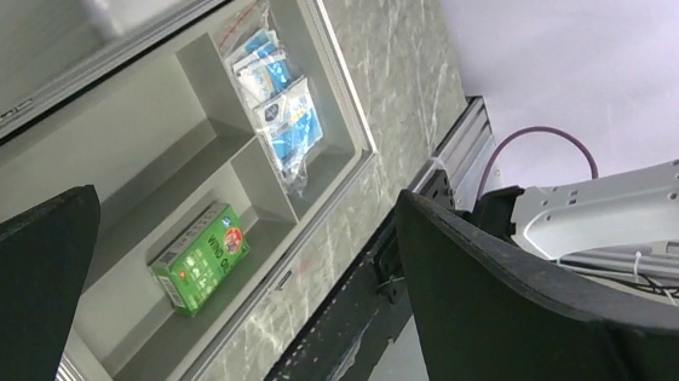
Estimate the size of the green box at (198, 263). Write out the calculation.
Actual size ≈ 5.8 cm
Edges: (167, 294), (240, 222)
Size in the image = √((240 − 167)² + (294 − 222)²) = 103 px
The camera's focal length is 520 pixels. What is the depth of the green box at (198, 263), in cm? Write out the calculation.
Distance = focal length × actual size / size in the image = 520 × 5.8 / 103 = 29.3 cm
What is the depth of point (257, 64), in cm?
33.6
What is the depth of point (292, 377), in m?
0.488
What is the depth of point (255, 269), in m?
0.304
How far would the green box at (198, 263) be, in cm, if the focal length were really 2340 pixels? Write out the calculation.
Distance = focal length × actual size / size in the image = 2340 × 5.8 / 103 = 131.8 cm
